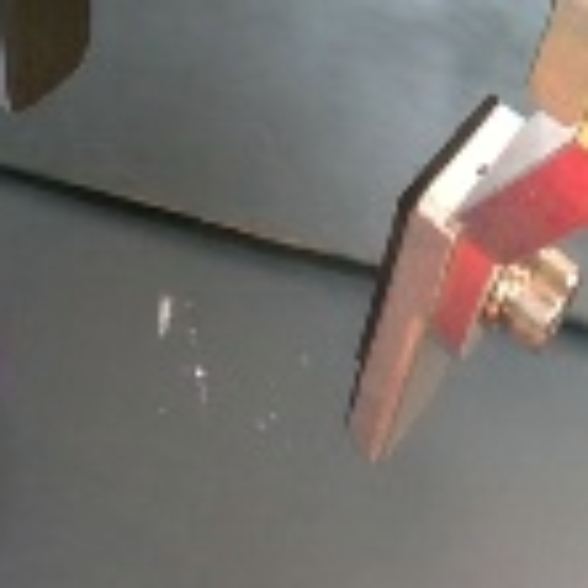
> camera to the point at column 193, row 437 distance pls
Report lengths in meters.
0.32 meters.
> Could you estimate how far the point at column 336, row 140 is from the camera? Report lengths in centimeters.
37 centimeters.
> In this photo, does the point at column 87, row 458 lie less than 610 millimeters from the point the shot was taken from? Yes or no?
Yes.
